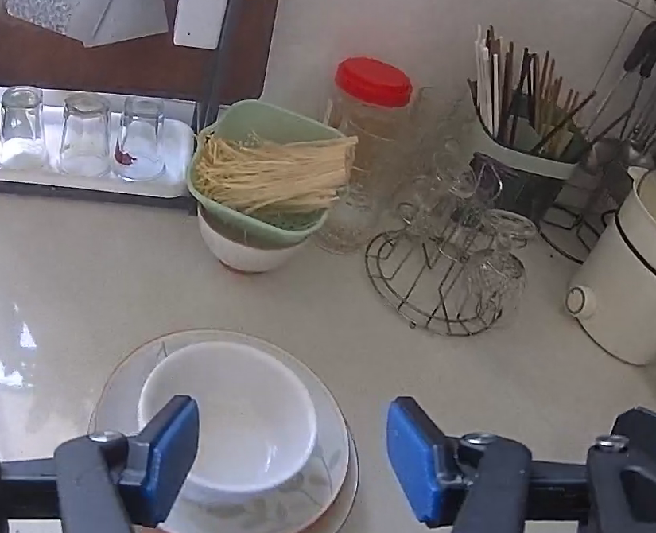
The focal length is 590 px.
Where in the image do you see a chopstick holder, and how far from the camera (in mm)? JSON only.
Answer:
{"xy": [525, 130], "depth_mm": 734}

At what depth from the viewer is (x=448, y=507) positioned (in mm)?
102

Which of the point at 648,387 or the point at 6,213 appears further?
the point at 648,387

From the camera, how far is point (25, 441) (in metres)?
0.400

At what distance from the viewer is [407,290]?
0.664 metres

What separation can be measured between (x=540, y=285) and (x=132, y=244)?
0.512 meters

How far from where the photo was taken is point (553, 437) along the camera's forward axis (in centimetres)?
56.7

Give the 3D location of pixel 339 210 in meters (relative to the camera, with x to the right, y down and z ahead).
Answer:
(0.012, -0.060, 0.637)

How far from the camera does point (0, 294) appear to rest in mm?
490

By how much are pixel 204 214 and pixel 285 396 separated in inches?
8.32

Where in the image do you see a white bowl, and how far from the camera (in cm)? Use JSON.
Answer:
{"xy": [243, 427], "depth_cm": 43.4}

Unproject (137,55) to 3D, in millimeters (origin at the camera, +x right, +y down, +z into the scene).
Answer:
(-200, -225, 581)

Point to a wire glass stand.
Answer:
(445, 266)

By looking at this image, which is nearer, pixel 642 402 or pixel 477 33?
pixel 642 402

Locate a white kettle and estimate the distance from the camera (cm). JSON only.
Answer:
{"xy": [652, 266], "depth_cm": 61.5}

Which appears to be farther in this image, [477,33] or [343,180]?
[477,33]

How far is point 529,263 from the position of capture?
790 mm

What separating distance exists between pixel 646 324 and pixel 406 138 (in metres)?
0.371

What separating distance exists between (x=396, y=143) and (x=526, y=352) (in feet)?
0.912

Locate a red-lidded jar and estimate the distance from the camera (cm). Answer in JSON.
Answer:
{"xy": [374, 106], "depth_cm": 66.6}

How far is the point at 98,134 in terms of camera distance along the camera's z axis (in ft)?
2.101

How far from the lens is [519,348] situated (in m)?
0.652
